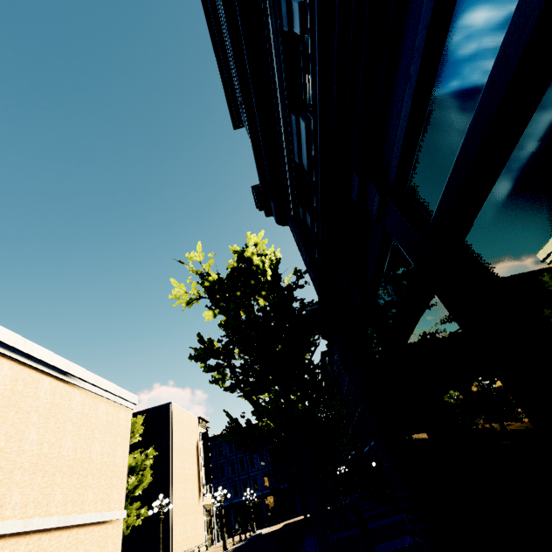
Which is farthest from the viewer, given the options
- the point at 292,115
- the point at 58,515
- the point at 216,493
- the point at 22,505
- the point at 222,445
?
the point at 222,445

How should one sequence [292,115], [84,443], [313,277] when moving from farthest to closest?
1. [84,443]
2. [313,277]
3. [292,115]

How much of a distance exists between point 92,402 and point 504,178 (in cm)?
2164

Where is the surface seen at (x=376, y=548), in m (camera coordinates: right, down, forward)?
(2.71, 7.30, 7.48)

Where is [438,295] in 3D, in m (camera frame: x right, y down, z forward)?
(1.09, 0.13, 1.87)

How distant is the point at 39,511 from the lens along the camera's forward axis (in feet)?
40.1

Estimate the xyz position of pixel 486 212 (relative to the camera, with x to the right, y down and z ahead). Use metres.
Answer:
(1.12, -0.33, 1.48)

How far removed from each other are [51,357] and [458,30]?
19.3 meters

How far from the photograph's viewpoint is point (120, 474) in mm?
17824

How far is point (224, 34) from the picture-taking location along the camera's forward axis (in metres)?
9.82

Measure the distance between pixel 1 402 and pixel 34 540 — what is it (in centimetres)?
591

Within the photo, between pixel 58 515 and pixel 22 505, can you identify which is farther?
pixel 58 515

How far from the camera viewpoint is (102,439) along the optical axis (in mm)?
17098

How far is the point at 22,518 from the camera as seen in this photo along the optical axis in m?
11.4

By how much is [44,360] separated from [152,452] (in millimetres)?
12600

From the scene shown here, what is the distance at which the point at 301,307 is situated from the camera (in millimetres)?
9192

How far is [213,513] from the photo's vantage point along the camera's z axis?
1196 inches

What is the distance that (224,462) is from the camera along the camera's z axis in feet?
153

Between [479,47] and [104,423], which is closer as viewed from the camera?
[479,47]

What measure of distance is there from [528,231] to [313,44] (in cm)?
182

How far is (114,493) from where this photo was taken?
16869 millimetres

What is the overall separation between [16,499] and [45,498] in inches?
60.9

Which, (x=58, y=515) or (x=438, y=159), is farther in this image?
(x=58, y=515)
